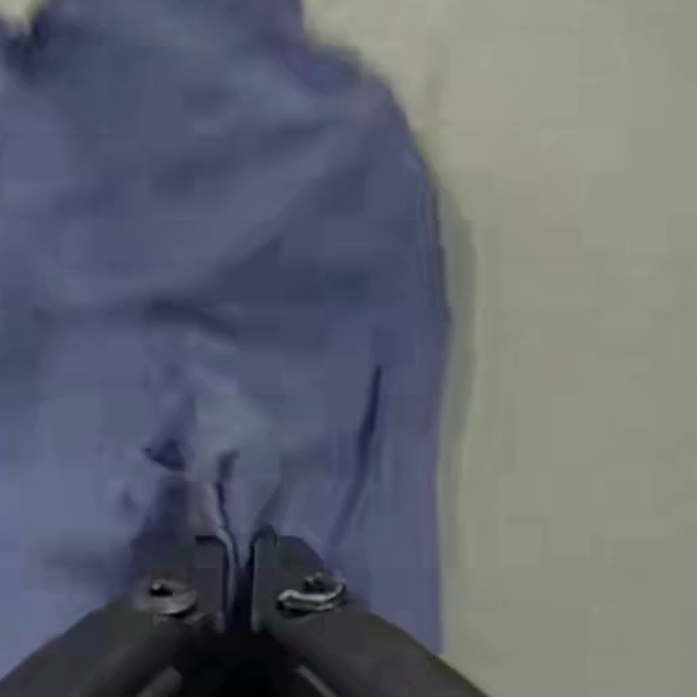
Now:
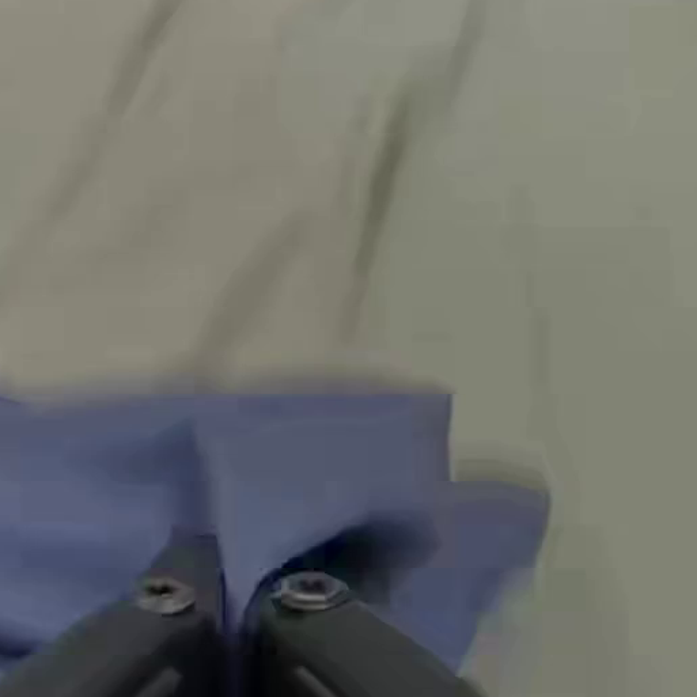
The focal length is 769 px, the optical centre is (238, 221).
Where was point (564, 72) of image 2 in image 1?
[535, 89]
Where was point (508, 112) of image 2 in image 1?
[482, 127]
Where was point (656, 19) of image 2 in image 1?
[624, 36]
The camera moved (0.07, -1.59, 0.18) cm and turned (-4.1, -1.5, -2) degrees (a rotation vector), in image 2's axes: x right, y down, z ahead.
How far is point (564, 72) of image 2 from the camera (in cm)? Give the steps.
Match in image 1: (535, 89)
Lens distortion: too large to triangulate
Estimated depth ≈ 41.5 cm
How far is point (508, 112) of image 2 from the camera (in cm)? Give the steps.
Match in image 1: (482, 127)
Lens distortion: too large to triangulate
Estimated depth ≈ 38.7 cm
